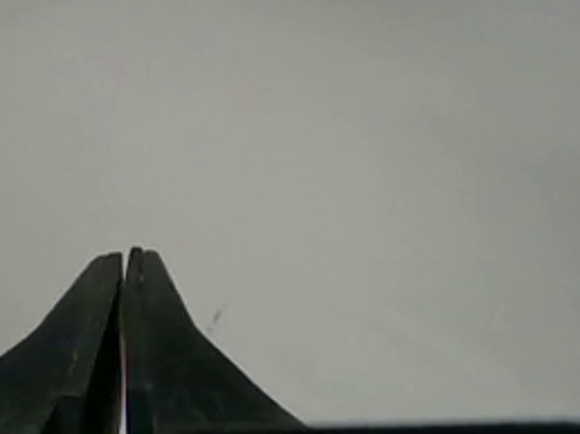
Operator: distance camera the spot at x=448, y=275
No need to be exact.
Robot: The depth is 35 cm.
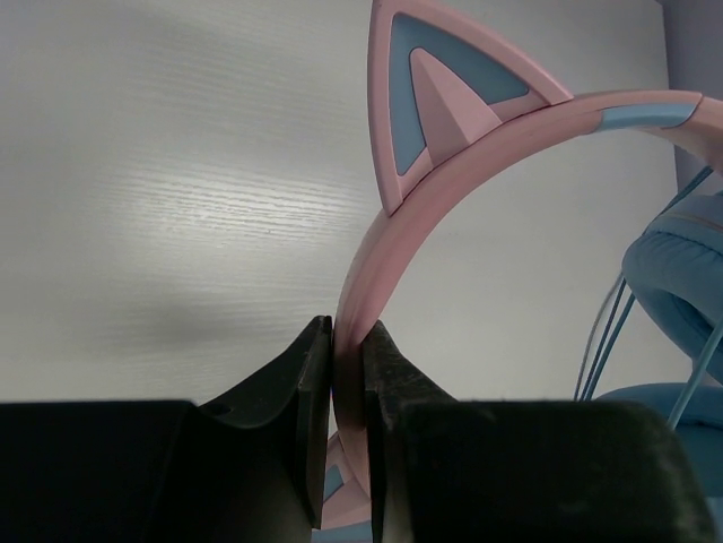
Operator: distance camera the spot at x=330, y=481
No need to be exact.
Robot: The depth is 14 cm.
